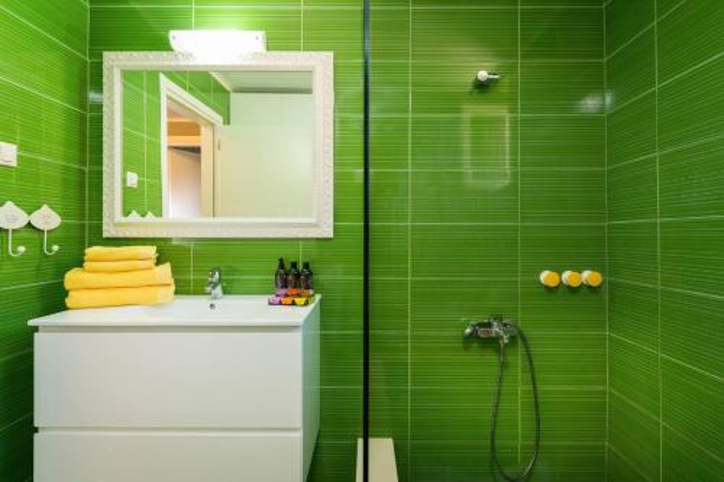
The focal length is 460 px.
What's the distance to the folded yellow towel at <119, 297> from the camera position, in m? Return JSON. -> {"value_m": 1.46}
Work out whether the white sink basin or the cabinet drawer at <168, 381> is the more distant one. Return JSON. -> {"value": "white sink basin"}
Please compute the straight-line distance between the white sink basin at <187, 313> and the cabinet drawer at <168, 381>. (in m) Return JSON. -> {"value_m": 0.29}
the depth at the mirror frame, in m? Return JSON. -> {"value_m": 1.63}
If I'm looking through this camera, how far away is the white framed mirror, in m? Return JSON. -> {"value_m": 1.62}
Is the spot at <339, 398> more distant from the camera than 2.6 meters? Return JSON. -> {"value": false}
